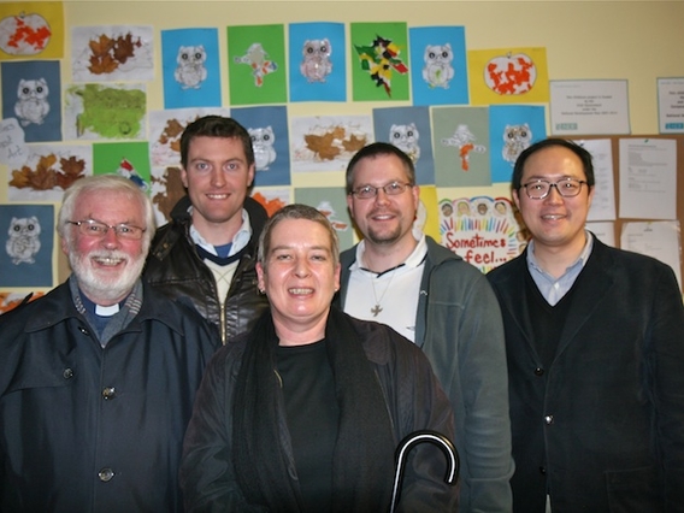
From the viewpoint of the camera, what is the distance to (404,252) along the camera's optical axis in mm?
2124

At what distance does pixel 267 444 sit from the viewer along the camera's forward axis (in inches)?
57.4

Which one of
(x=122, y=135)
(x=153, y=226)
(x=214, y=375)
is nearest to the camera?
(x=214, y=375)

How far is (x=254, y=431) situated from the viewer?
1.48 m

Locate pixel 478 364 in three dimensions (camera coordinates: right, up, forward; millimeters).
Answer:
(473, -374, 1873)

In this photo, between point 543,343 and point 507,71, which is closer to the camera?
point 543,343

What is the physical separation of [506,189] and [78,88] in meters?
2.33

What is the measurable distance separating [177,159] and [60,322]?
1282 mm

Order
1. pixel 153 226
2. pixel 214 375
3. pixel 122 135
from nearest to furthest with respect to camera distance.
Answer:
pixel 214 375
pixel 153 226
pixel 122 135

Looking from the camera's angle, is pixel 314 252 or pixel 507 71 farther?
pixel 507 71

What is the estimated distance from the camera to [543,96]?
2939 millimetres

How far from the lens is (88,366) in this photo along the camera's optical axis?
66.6 inches

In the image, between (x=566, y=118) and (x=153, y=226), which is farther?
(x=566, y=118)

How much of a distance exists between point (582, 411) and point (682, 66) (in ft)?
7.17

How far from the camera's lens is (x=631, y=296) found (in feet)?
6.63

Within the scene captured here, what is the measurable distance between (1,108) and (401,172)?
7.14 ft

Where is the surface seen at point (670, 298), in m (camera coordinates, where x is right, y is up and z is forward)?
(1.20, -0.15, 2.00)

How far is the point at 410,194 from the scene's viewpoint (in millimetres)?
2109

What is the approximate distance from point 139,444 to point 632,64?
3.09 metres

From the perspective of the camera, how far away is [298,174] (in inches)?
112

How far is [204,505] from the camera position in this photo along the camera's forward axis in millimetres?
1413

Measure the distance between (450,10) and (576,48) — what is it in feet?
2.36

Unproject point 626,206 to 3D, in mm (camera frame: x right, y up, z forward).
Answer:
(1542, 271, 2953)
